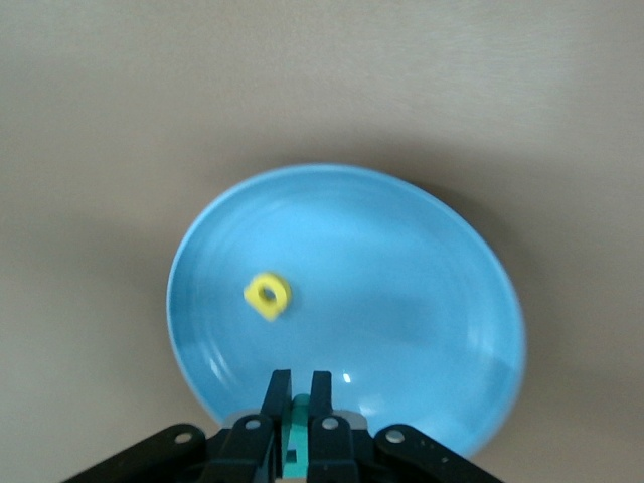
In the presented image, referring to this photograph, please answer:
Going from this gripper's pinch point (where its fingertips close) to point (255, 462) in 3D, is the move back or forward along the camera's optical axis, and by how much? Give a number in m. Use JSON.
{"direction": "back", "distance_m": 0.071}

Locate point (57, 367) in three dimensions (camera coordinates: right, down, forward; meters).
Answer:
(-0.208, 0.095, 0.301)

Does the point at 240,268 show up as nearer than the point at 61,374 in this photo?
Yes

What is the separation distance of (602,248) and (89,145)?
0.29 metres

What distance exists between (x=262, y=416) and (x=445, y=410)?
14.1 centimetres

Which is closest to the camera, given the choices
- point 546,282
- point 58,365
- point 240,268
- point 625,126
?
point 625,126

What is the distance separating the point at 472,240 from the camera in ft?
0.60

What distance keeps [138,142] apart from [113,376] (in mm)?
179

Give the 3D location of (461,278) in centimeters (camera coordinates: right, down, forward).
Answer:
(7.0, 1.7, 19.9)

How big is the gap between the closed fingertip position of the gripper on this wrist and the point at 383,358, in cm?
7.8

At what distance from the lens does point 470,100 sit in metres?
0.18

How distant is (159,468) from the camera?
98 millimetres

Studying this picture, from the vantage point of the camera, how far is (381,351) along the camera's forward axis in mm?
227

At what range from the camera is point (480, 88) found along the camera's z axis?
0.18 meters

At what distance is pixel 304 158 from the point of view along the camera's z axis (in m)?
0.21

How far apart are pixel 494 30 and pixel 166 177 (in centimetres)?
18.7

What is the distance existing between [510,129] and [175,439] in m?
0.18

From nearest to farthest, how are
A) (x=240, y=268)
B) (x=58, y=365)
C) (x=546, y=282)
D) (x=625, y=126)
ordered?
(x=625, y=126), (x=546, y=282), (x=240, y=268), (x=58, y=365)

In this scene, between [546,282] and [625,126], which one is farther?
[546,282]

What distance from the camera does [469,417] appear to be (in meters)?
0.21

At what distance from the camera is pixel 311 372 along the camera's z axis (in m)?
0.24

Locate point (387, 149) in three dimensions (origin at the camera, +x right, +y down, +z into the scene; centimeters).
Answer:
(3.2, -4.9, 19.7)

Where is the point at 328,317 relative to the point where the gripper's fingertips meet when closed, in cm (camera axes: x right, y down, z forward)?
(1.2, -2.1, 6.3)

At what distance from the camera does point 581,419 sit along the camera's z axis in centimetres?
22.0

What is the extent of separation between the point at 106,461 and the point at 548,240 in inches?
7.93

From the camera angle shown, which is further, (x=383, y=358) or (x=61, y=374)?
(x=61, y=374)

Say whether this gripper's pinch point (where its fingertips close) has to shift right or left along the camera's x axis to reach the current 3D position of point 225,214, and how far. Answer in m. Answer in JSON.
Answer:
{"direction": "left", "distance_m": 0.043}
